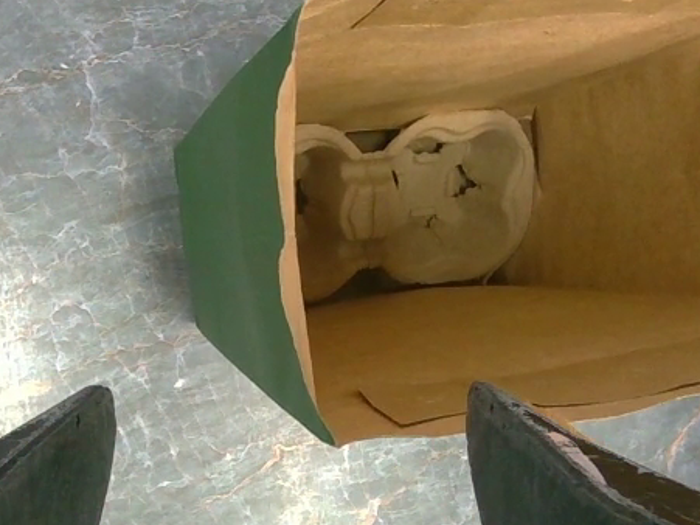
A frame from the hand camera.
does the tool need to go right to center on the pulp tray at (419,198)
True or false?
True
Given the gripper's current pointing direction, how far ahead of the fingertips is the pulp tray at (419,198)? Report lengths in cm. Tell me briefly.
Approximately 24.7 centimeters.
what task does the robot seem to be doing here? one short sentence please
it seems to be putting something into an open container or taking something out of it.
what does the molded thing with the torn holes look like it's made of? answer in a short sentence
it looks like it's made of molded paper pulp.
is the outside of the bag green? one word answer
yes
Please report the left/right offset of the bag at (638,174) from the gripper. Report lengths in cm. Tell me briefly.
Roughly 17.7 centimeters right for the bag at (638,174).
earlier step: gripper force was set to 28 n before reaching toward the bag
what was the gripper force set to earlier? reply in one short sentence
the gripper force was set to 28 n.
